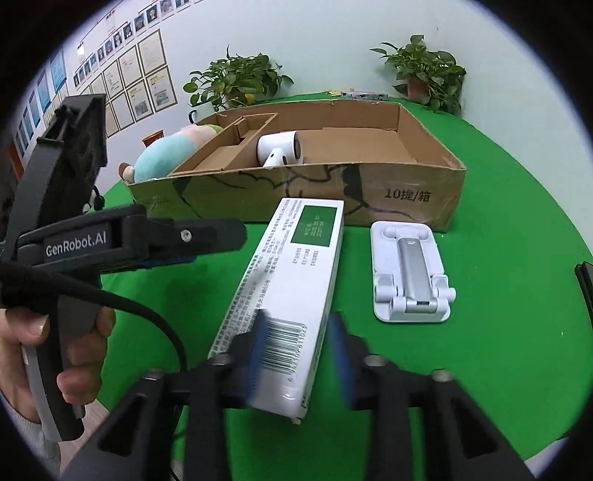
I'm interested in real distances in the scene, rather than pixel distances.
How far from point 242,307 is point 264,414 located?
3.01 inches

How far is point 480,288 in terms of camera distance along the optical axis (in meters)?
0.163

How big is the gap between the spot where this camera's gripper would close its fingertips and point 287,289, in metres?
0.025

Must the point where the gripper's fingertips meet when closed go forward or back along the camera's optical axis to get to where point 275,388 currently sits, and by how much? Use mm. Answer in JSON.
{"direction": "back", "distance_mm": 24}

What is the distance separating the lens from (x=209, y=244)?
0.349 feet

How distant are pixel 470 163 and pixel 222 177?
1.511ft

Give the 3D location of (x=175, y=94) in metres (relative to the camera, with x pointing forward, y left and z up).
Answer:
(1.073, 0.822, 1.082)

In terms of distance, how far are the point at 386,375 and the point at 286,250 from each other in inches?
4.75

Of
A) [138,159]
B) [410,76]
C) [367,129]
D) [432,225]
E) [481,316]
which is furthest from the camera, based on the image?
[410,76]

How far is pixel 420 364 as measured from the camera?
133 mm

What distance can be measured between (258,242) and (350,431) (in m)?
0.192

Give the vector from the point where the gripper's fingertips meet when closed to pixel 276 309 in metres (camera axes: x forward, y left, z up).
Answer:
(0.010, 0.015, 0.003)

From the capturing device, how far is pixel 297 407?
99mm

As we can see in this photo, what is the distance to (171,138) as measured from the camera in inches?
9.92

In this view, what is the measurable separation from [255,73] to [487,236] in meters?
1.115

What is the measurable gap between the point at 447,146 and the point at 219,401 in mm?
585

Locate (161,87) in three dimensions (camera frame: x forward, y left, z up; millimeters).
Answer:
(1026, 947, 1157)

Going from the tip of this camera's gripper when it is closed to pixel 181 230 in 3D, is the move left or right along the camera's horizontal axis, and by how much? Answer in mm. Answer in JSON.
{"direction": "left", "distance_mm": 53}

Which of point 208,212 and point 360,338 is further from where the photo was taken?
point 208,212

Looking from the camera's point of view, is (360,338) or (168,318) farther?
(168,318)

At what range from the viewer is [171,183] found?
222mm

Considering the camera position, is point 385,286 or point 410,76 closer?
point 385,286

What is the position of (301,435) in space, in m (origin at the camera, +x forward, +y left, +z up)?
(0.112, -0.002, -0.115)

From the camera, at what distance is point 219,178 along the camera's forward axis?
0.212 m

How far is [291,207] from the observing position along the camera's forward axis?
205 millimetres

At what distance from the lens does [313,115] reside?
1.451ft

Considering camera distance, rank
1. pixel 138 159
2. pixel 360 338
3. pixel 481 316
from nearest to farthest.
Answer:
pixel 360 338, pixel 481 316, pixel 138 159
